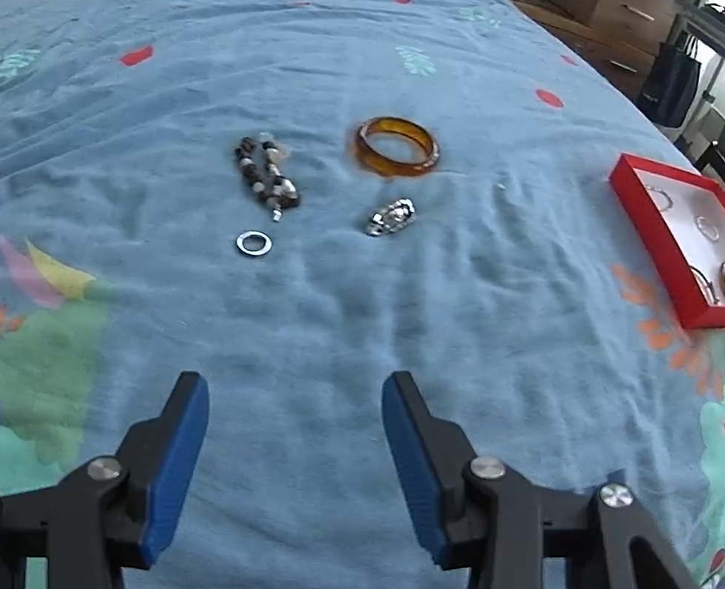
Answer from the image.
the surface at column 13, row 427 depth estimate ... 0.187 m
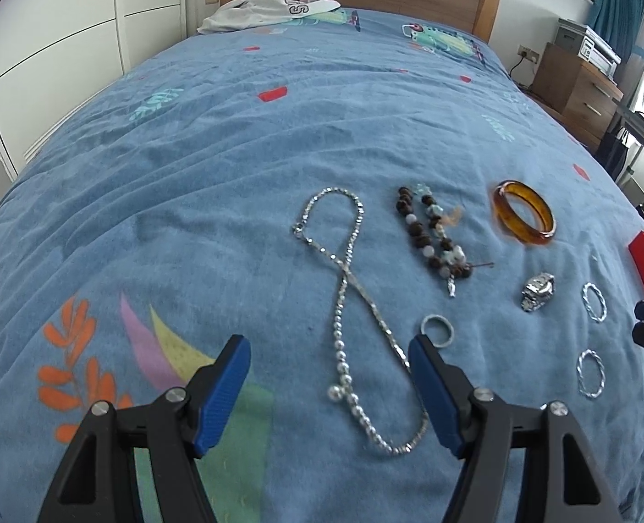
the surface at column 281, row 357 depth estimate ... 0.134 m
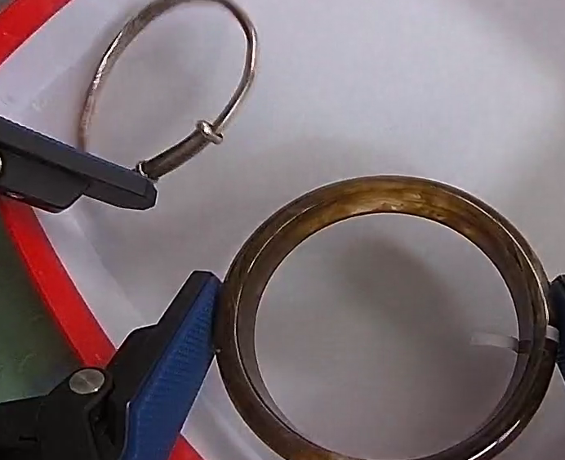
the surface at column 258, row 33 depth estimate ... 0.155 m
